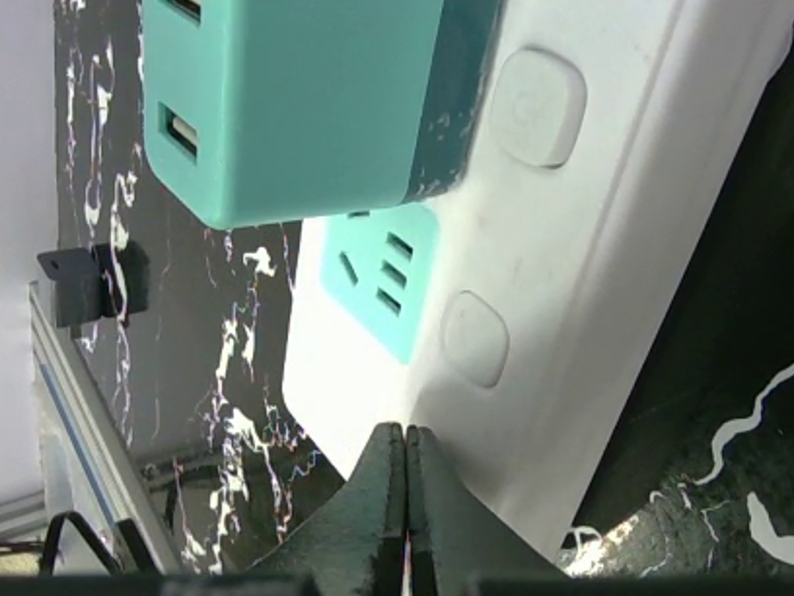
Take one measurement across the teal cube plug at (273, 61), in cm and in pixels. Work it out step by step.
Physical size ≈ 4.8 cm
Endpoints: (145, 50), (484, 79)
Apparent size = sqrt((484 - 145)^2 + (79 - 50)^2) = 340 px
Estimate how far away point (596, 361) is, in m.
0.123
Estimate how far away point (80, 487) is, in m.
0.577
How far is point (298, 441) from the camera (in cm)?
26.8
